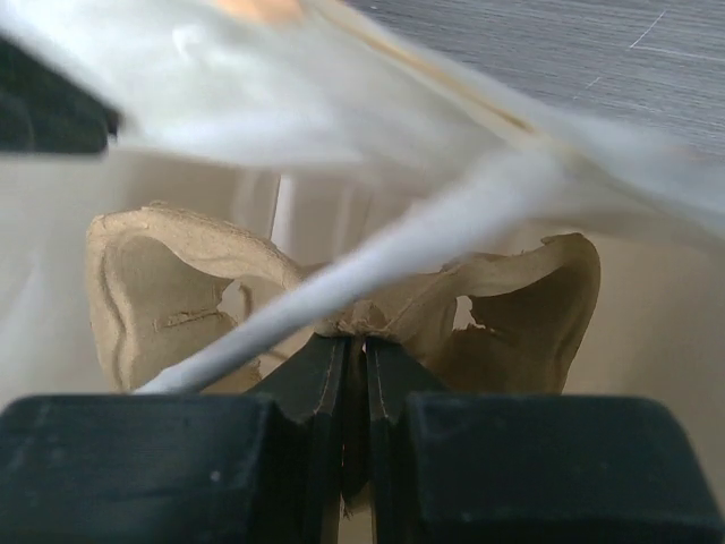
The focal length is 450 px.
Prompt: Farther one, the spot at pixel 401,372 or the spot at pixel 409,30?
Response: the spot at pixel 409,30

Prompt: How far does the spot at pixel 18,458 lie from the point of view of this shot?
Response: 3.1 centimetres

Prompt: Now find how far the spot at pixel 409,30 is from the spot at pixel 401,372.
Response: 28.3 centimetres

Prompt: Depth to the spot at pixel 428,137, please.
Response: 25.5 centimetres

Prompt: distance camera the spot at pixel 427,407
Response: 3.8 centimetres

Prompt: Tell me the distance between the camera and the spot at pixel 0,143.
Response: 8.0 centimetres

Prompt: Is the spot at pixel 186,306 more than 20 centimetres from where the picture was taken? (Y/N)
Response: N

